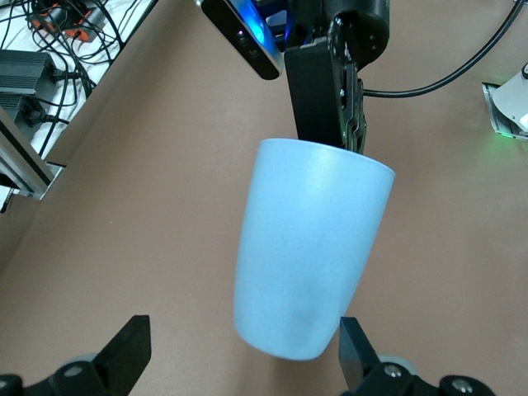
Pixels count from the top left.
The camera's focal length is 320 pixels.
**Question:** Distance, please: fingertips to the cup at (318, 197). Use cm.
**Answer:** approx 7.4 cm

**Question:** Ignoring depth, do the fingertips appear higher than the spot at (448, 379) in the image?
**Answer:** yes

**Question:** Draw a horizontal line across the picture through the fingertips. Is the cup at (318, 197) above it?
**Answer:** yes

